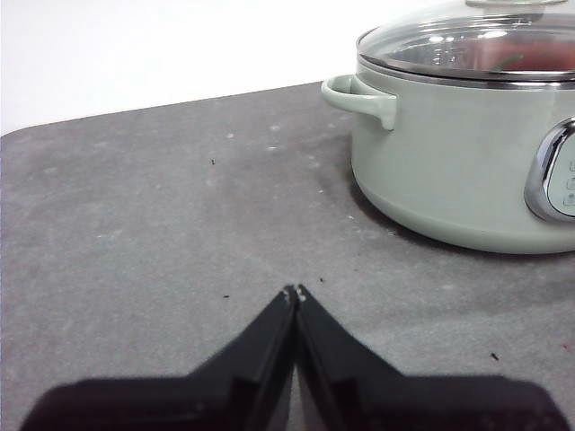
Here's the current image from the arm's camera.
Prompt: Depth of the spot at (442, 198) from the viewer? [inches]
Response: approximately 11.5 inches

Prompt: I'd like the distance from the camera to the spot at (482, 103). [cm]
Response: approximately 24.6 centimetres

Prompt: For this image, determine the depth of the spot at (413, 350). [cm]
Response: approximately 25.1 centimetres

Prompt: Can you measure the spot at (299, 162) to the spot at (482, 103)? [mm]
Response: approximately 265 millimetres

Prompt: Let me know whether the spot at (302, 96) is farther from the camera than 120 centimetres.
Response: no

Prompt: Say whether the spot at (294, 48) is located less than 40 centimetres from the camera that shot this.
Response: no

